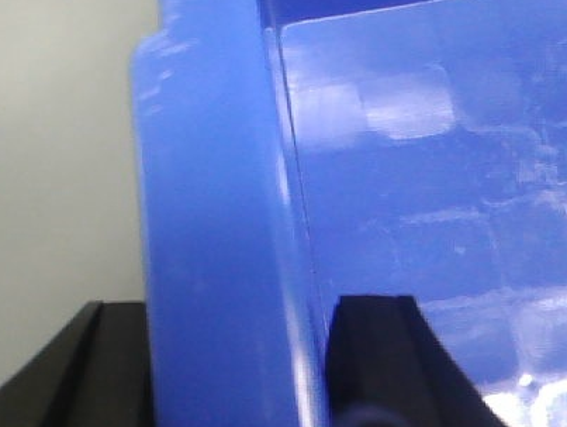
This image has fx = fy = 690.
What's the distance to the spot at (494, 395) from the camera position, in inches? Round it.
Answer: about 10 inches
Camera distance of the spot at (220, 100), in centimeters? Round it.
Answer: about 8 centimeters
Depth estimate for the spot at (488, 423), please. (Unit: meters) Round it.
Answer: about 0.08 meters
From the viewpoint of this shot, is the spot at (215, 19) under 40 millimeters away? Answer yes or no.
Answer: no
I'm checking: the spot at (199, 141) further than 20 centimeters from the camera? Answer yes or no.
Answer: no
